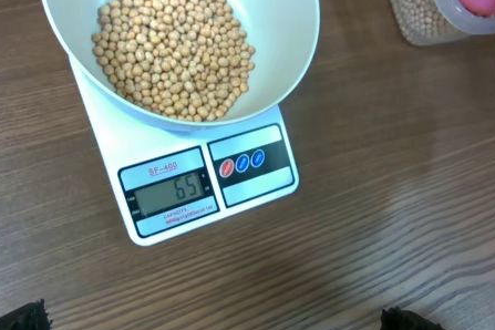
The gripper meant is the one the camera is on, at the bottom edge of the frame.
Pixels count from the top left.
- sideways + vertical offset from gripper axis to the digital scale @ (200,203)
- left 1.9 centimetres and down 5.9 centimetres
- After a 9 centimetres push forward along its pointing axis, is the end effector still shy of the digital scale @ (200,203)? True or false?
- true
